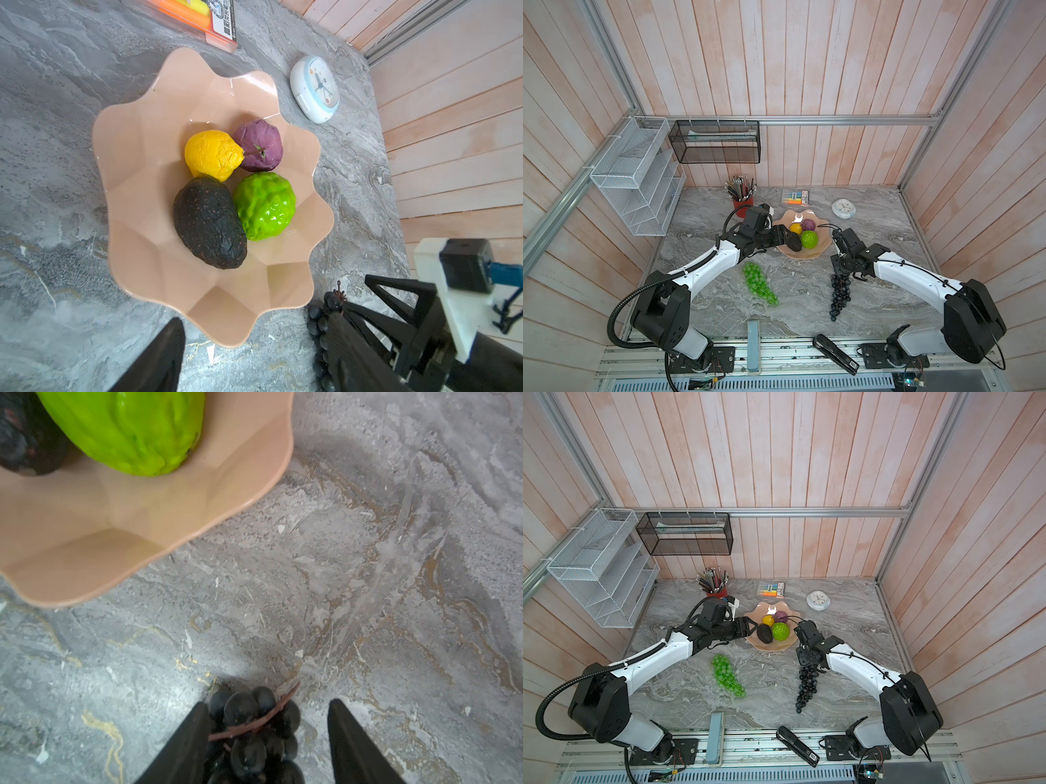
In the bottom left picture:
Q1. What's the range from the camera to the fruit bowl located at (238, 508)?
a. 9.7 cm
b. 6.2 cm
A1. a

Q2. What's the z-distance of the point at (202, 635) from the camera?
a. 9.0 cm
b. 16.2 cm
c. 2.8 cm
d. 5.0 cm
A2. b

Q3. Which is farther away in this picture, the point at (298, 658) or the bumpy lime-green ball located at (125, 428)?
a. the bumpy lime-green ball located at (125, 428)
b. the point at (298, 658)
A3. b

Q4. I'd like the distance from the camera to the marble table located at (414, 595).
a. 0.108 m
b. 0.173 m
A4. b

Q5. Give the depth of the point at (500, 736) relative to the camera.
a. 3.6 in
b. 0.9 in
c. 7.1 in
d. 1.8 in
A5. c

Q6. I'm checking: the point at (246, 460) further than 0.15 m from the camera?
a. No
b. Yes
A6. a

